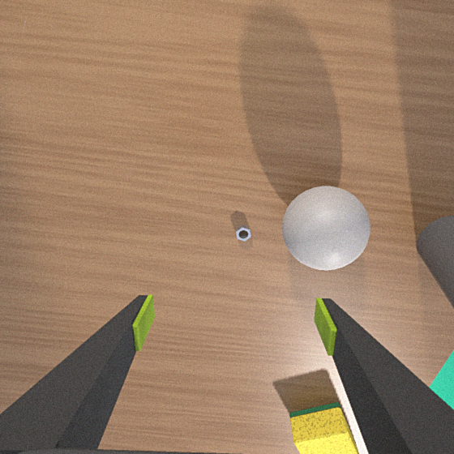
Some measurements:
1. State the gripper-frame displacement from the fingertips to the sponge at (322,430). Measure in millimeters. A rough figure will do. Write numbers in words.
One hundred ten millimetres right, then two hundred eighty-three millimetres down, then one hundred seventy-four millimetres forward.
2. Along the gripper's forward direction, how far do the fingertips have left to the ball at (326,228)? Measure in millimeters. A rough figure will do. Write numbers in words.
Ninety millimetres.
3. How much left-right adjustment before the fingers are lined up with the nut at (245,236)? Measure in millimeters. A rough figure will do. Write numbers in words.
Nine millimetres right.
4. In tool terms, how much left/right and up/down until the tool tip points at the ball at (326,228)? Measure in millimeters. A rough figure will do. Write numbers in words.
Sixty-four millimetres right, then seven millimetres up.
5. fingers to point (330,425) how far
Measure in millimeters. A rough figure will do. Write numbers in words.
Three hundred fifty-one millimetres.
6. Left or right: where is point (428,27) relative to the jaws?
Right.
